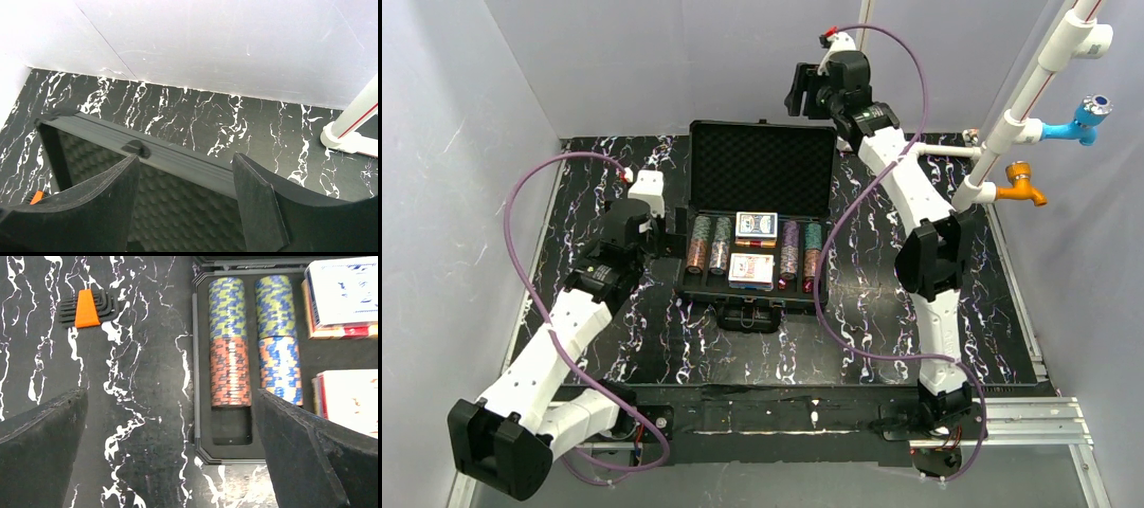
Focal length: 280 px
Forward gap along the gripper's axis between gripper tips and the blue deck at (x=359, y=290)? No need to be exact. Tell me briefly.

14 cm in the pointing direction.

Can you see if the blue deck at (x=359, y=290) is left of the fingertips?

No.

